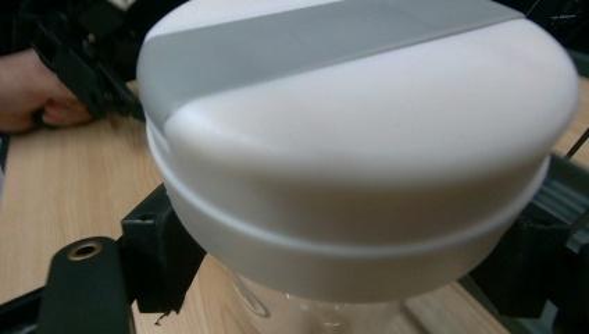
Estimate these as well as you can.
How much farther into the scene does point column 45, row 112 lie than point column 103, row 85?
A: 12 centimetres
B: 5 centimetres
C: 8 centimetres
B

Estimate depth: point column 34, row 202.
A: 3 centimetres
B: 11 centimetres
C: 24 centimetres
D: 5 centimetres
C

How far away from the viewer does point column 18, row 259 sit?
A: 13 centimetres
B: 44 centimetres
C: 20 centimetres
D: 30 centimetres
C

